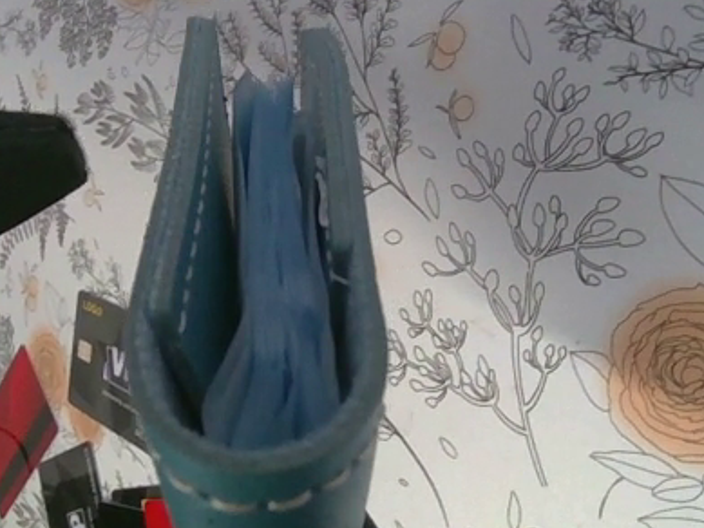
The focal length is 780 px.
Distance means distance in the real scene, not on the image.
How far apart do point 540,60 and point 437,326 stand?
75 mm

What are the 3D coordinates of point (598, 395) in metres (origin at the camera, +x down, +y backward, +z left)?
(0.031, -0.192, -0.058)

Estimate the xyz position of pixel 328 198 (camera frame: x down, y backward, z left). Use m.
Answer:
(-0.006, -0.068, 0.002)

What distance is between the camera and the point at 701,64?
17.7cm

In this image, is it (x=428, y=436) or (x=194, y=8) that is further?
(x=194, y=8)

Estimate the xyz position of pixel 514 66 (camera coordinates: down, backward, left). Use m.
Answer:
(-0.051, -0.206, -0.041)

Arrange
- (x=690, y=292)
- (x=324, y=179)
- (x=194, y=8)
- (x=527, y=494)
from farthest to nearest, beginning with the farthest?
(x=194, y=8), (x=527, y=494), (x=690, y=292), (x=324, y=179)

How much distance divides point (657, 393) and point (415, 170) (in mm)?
87

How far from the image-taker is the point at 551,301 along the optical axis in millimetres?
199

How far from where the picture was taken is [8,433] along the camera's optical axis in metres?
0.39

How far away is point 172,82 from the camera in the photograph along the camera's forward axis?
29.9 centimetres

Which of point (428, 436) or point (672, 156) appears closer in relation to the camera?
point (672, 156)

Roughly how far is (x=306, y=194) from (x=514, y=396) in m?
0.15

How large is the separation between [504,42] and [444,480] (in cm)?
12.0

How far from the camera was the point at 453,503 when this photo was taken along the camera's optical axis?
218 millimetres

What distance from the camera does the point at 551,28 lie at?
0.20m

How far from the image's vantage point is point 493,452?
210mm

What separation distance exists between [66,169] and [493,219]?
115mm

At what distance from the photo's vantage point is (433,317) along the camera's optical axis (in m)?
0.22

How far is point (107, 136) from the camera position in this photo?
328mm

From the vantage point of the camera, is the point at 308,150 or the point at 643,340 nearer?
the point at 308,150

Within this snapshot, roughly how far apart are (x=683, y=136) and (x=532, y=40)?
46 mm

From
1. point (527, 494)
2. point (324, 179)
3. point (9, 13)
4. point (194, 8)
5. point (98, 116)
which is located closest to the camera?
point (324, 179)
